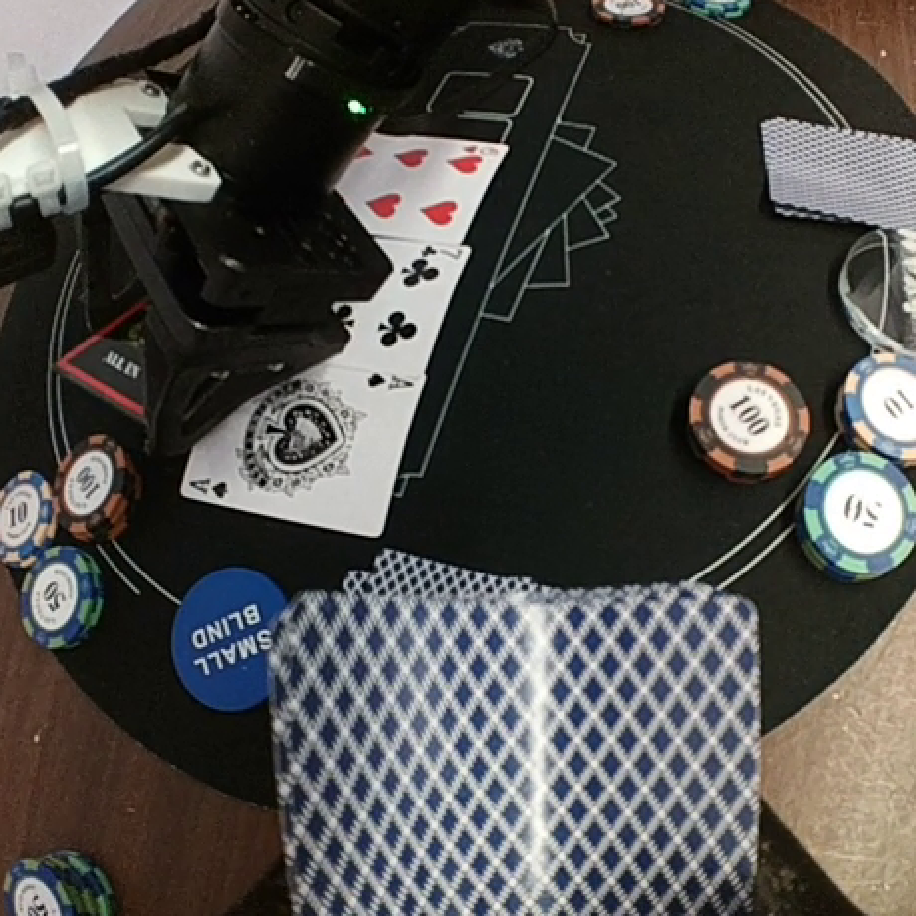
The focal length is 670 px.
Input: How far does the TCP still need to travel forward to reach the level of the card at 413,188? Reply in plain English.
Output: Along the gripper's pointing direction, the card at 413,188 lies ahead of the fingertips by 23.1 centimeters.
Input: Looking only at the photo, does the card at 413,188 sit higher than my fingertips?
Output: Yes.
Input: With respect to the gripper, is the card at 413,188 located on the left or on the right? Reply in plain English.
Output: To bring the tool in line with the card at 413,188, nudge it left.
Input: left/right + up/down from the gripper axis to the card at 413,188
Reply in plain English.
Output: The sideways and vertical offset from the gripper's axis to the card at 413,188 is 5.8 centimeters to the left and 8.5 centimeters up.
